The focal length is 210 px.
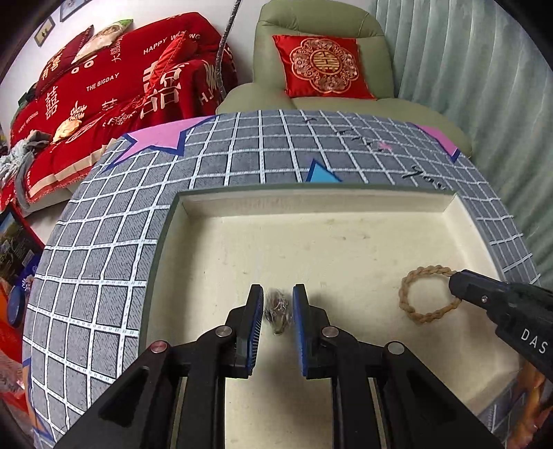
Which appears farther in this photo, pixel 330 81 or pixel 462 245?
pixel 330 81

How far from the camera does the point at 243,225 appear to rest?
18.0 cm

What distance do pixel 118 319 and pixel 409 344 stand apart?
224 mm

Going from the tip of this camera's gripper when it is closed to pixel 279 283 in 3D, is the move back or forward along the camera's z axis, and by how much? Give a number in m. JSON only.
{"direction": "forward", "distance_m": 0.019}

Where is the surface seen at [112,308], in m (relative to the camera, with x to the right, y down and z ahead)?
(-0.139, 0.061, 0.131)

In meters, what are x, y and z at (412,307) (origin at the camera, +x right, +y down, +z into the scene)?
(0.101, 0.054, 0.131)

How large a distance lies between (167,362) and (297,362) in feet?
0.282

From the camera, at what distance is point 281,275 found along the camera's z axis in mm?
154

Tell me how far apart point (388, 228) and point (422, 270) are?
0.169 ft

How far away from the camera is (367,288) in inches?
5.79

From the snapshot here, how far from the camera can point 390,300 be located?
0.141m

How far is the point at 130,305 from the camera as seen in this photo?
0.135 meters

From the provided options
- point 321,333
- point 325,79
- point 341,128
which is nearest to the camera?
point 321,333

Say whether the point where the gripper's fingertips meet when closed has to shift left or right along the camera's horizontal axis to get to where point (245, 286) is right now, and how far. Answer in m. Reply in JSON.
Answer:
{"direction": "left", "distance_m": 0.023}

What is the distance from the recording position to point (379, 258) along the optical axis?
6.40 inches

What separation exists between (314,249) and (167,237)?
113 millimetres

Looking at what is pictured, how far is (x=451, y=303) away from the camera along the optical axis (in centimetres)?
13.3

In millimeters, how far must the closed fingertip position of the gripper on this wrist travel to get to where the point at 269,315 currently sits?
17

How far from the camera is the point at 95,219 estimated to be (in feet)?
0.621

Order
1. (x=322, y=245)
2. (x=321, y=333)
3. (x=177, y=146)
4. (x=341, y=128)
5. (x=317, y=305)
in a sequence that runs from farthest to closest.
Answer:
(x=341, y=128), (x=177, y=146), (x=322, y=245), (x=317, y=305), (x=321, y=333)

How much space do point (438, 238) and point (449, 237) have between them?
20mm

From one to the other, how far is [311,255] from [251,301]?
79 mm

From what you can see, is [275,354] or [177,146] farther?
[177,146]

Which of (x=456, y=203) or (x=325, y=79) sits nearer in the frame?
(x=456, y=203)

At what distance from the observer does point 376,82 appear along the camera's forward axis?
801 millimetres

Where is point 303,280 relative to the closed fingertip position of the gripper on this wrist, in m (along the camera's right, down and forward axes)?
(0.018, -0.003, 0.020)

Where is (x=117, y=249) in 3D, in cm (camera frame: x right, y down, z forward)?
(-15.9, 1.3, 16.6)
